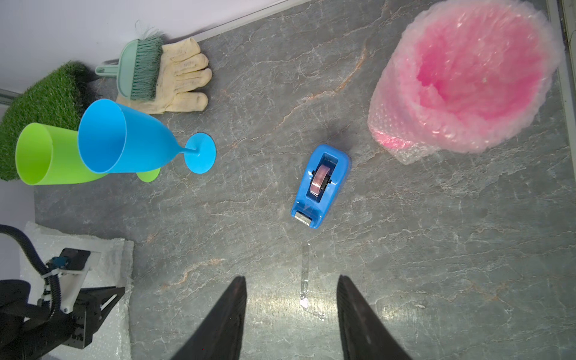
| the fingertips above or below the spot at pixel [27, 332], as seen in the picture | above |
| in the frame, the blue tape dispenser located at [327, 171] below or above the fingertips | above |
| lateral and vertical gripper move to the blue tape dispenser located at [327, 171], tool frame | right: 50 mm, down: 34 mm |
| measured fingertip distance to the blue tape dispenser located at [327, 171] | 201 mm |
